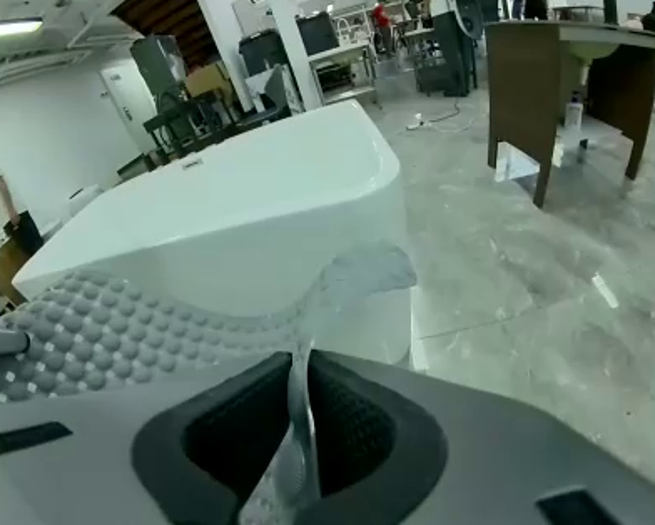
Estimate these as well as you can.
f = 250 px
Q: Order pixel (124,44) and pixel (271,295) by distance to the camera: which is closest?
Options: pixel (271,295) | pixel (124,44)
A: pixel (271,295)
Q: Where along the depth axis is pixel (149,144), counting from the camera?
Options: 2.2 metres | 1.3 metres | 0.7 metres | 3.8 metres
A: 3.8 metres
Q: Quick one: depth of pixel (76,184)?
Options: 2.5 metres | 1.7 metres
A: 2.5 metres
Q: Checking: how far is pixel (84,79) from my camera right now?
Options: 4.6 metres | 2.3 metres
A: 2.3 metres
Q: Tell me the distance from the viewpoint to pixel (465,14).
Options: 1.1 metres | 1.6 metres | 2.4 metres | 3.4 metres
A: 1.6 metres
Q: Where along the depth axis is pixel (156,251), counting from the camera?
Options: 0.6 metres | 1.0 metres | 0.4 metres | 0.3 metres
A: 0.4 metres
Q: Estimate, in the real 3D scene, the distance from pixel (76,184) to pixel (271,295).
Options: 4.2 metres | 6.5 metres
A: 4.2 metres
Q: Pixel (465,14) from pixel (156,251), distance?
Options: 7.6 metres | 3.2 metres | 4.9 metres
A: 3.2 metres
